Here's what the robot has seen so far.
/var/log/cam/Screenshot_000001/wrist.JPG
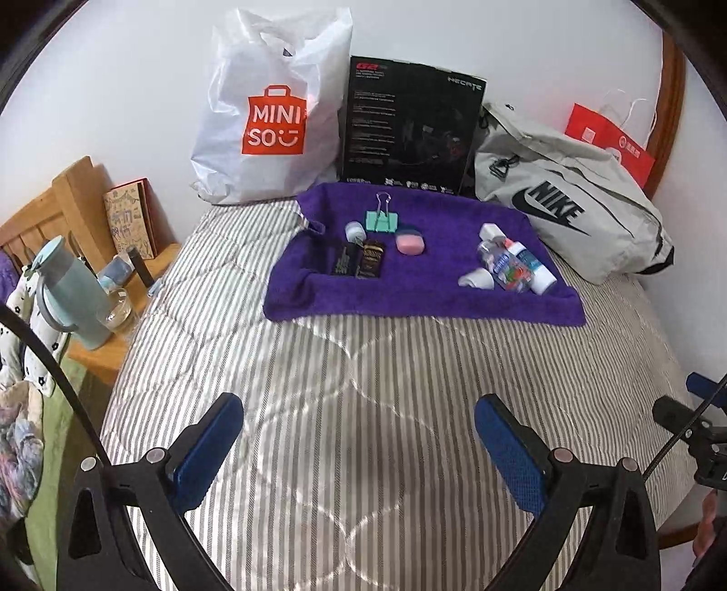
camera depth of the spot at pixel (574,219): 31.8 centimeters.
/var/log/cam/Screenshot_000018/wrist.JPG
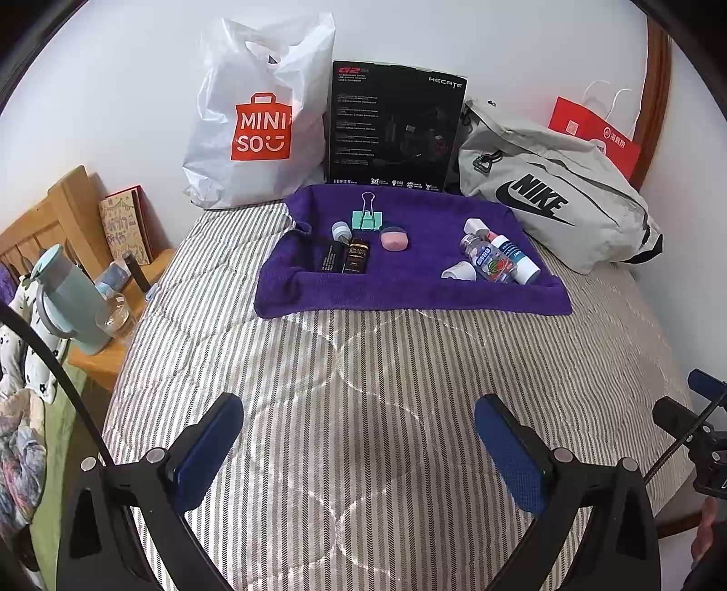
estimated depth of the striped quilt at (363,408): 22.6 centimeters.
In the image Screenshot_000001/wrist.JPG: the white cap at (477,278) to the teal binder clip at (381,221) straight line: 15.0 centimeters.
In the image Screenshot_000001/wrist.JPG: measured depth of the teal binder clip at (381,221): 35.5 centimeters.
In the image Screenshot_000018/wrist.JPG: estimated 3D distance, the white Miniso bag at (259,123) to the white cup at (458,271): 32.3 centimeters.
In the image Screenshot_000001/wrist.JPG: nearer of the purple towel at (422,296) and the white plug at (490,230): The purple towel.
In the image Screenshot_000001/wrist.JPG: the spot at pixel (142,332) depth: 24.3 centimeters.
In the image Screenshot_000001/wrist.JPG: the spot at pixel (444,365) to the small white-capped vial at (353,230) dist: 18.7 centimeters.
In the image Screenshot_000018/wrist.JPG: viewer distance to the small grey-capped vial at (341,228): 33.7 centimeters.
